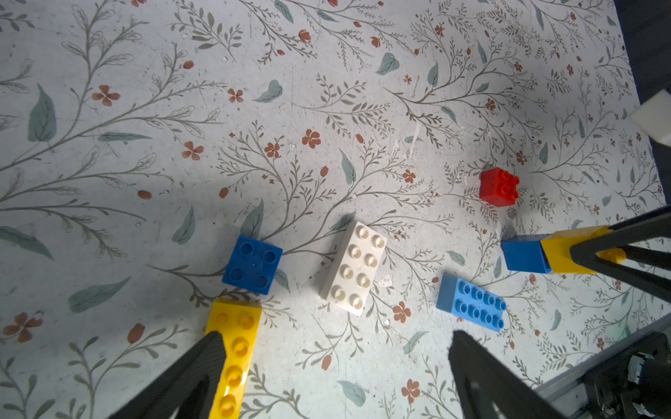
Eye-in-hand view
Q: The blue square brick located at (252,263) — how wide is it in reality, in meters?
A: That'd be about 0.032 m.
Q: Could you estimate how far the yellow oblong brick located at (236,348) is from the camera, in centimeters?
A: It's 14.9 cm away.
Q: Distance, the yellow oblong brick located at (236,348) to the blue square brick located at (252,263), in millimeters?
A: Best guess: 50 mm.
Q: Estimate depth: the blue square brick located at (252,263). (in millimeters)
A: I'd say 162 mm.
